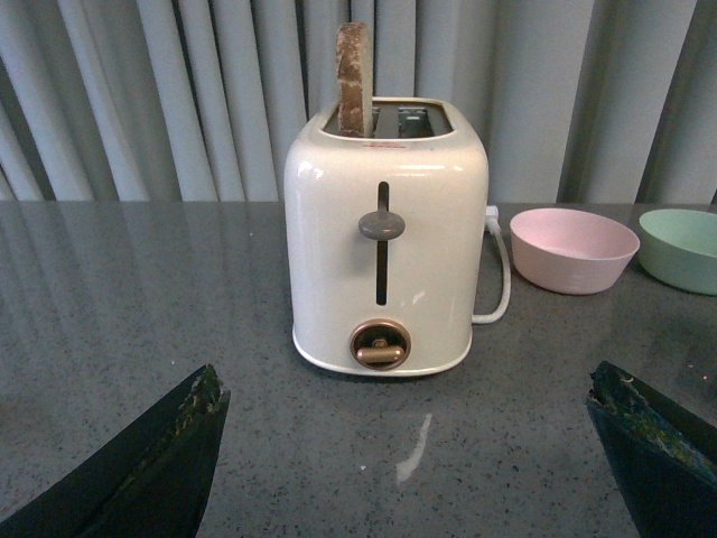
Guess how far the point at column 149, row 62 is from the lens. 0.562 m
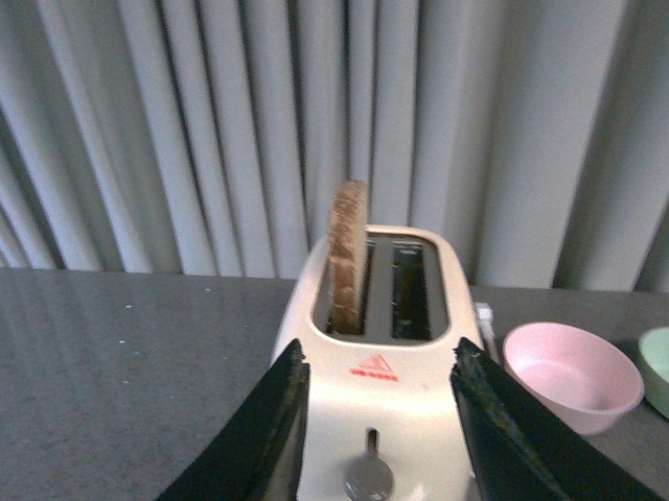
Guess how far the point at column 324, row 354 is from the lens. 0.234 m
